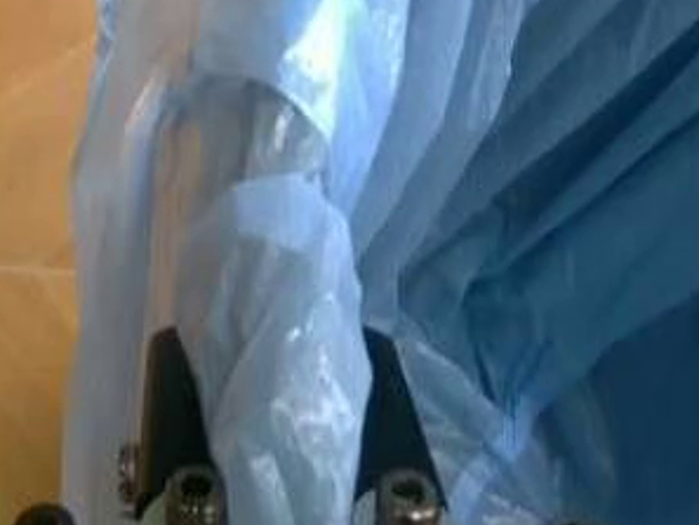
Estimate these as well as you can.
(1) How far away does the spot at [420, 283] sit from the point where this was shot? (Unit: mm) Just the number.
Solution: 293
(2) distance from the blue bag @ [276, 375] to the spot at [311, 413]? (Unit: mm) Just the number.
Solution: 5
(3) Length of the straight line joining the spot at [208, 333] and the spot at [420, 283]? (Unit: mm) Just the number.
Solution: 202
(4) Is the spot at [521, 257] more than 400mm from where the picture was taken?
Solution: no
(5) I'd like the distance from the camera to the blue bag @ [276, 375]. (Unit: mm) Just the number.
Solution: 91
